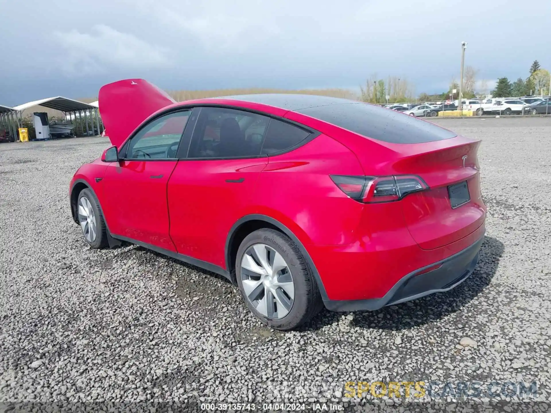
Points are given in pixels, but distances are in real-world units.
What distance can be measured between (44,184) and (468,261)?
1010 cm

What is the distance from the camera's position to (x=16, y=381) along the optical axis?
8.48 feet

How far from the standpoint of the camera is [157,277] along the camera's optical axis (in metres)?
4.05

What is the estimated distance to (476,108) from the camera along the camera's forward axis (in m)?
43.4

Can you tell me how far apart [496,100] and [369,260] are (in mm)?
44648

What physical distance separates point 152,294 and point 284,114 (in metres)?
1.94

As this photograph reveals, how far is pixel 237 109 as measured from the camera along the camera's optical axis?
3.28 meters

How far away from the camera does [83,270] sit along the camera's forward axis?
4305mm

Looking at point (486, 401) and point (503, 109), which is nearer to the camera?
point (486, 401)

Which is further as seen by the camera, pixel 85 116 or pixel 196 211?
pixel 85 116

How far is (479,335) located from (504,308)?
0.47 meters

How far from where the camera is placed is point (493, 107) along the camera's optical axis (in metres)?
41.0

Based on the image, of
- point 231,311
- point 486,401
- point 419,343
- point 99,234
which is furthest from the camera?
point 99,234

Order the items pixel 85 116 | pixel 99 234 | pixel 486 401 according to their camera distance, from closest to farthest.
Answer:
pixel 486 401 < pixel 99 234 < pixel 85 116

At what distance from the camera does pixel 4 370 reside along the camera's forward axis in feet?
8.86

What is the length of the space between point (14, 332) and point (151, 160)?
174 centimetres

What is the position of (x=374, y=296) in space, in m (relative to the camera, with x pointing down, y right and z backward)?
(0.54, 0.60, -2.58)

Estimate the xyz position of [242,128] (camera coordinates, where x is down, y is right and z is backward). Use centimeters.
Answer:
(-59, -24, -318)

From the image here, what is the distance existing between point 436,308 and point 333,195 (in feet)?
4.56

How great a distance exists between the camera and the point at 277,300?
2.90m

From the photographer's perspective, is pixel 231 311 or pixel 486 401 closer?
pixel 486 401

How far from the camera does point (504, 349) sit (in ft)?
8.71

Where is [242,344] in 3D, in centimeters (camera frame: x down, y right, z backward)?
(93, -22, -288)
